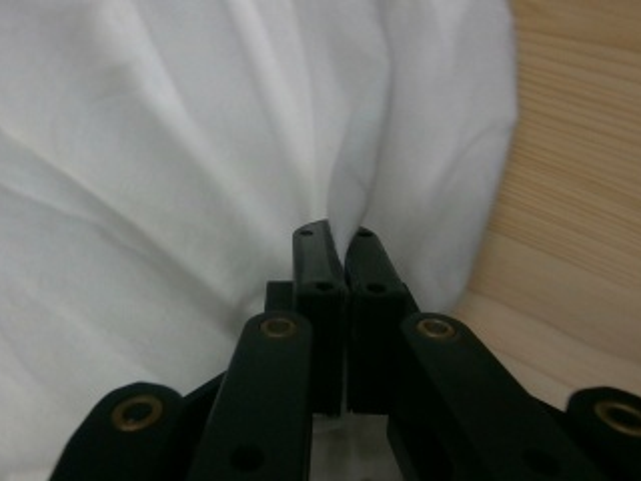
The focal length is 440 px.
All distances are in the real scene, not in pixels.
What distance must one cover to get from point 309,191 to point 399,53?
2.51 inches

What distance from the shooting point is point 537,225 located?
13.2 cm

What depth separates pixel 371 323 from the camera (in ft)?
0.255

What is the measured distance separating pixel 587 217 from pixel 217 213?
110 millimetres

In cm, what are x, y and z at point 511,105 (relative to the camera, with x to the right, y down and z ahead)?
(5.9, -4.2, 13.9)

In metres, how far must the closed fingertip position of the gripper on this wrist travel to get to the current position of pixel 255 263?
0.024

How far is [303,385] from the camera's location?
0.195 feet

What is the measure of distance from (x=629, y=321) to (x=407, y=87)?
9.2 cm

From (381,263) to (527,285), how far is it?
0.058 metres

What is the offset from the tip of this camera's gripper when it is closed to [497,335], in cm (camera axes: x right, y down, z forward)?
(4.7, 1.9, 0.7)

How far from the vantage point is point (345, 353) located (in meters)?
0.082

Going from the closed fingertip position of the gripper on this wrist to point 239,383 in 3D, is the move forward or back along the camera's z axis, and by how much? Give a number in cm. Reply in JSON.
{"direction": "back", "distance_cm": 5.3}

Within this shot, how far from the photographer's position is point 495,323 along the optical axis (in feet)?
0.398

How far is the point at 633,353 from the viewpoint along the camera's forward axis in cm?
11.5

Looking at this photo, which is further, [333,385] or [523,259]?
[523,259]

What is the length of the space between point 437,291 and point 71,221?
123 mm

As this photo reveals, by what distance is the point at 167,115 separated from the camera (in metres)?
0.161

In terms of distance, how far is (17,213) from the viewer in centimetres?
15.0

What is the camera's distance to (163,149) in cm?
15.5

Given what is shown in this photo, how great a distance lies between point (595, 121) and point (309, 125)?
3.53 inches

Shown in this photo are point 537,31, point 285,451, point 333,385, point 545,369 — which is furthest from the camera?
point 537,31

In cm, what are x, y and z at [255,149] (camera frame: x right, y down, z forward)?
(-2.2, -3.1, 14.7)

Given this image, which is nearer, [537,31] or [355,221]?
[355,221]

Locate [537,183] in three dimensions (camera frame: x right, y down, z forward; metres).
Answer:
(0.066, -0.017, 0.137)

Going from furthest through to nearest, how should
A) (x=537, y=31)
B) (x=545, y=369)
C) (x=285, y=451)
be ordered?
1. (x=537, y=31)
2. (x=545, y=369)
3. (x=285, y=451)

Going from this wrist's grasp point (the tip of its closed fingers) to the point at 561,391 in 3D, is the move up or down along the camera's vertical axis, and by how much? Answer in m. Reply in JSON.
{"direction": "down", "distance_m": 0.031}
